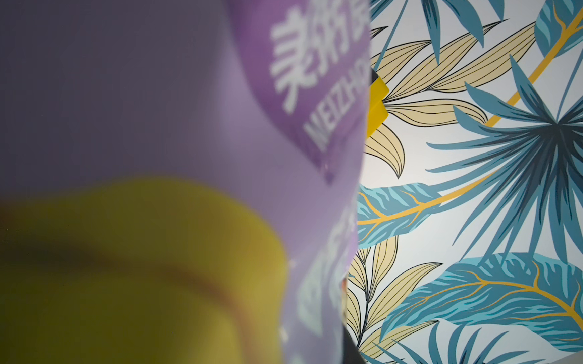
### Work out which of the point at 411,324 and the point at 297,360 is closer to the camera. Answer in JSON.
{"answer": "point at 297,360"}

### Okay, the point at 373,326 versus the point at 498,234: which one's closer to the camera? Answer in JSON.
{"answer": "point at 498,234"}

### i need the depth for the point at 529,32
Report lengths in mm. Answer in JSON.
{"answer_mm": 464}

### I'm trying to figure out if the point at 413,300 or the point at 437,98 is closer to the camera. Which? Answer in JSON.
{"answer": "point at 437,98"}

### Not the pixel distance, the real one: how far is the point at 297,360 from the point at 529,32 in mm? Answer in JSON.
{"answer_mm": 686}

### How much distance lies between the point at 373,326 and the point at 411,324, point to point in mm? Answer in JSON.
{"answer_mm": 101}

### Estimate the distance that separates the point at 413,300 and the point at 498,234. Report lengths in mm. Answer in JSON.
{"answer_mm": 254}

